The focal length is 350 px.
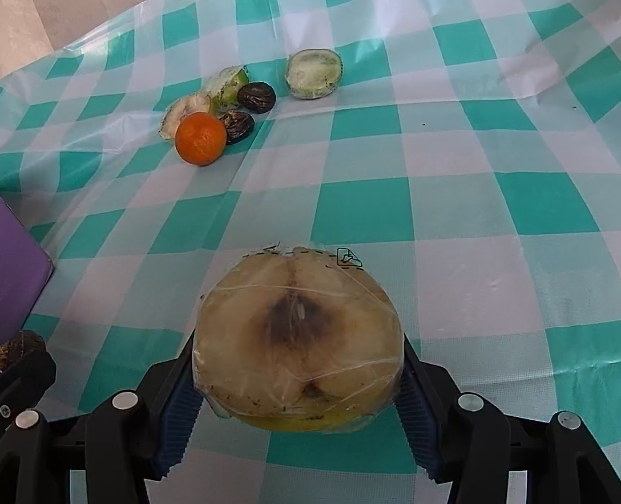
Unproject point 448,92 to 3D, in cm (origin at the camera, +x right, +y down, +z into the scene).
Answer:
(12.9, -14.7, 28.3)

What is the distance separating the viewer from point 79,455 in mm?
60

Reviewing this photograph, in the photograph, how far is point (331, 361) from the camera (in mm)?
91

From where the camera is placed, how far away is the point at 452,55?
296 mm

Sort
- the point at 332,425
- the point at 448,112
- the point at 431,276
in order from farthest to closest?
the point at 448,112
the point at 431,276
the point at 332,425

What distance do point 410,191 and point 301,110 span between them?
16.6 centimetres

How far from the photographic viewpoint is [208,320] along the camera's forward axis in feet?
0.336

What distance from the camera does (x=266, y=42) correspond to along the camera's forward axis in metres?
0.360

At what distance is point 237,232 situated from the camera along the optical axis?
21.5 cm

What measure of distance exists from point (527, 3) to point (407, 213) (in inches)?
12.35

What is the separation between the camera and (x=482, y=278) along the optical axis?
0.501 ft

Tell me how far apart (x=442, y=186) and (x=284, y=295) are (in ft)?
0.465

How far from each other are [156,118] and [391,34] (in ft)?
0.946

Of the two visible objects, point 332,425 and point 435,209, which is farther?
point 435,209

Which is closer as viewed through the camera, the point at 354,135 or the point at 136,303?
the point at 136,303

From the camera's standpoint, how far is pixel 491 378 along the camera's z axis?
120 mm

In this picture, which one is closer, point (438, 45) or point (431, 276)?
point (431, 276)

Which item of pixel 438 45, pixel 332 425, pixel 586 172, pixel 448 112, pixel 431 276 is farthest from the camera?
pixel 438 45

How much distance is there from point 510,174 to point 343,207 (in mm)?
112

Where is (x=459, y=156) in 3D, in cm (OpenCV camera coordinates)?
(10.2, -6.5, 21.9)

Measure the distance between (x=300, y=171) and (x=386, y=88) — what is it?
147 millimetres

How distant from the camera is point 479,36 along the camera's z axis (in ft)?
0.933

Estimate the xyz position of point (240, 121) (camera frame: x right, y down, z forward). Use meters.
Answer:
(-0.062, -0.116, 0.293)
